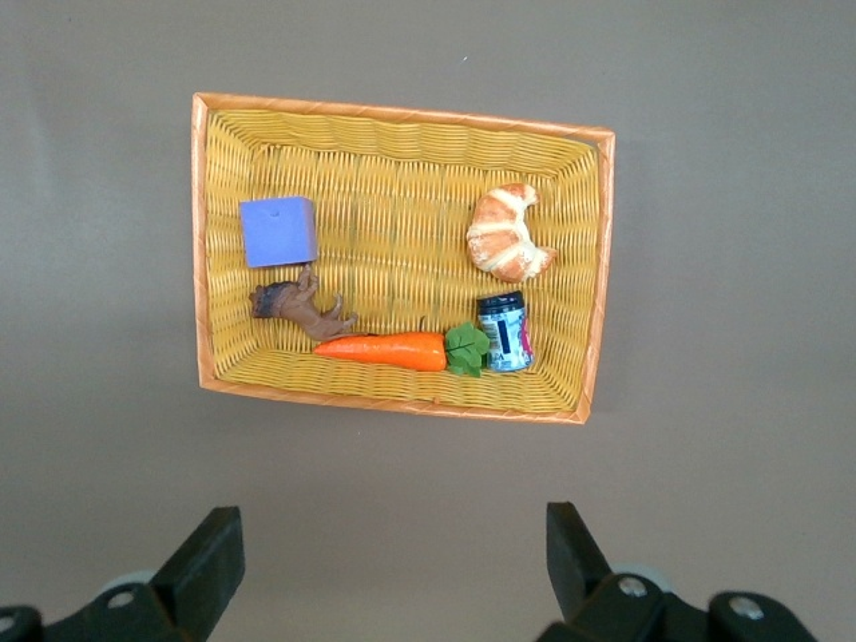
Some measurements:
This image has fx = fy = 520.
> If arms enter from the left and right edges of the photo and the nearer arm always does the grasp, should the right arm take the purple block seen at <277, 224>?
no
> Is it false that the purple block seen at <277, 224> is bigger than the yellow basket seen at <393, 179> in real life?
yes
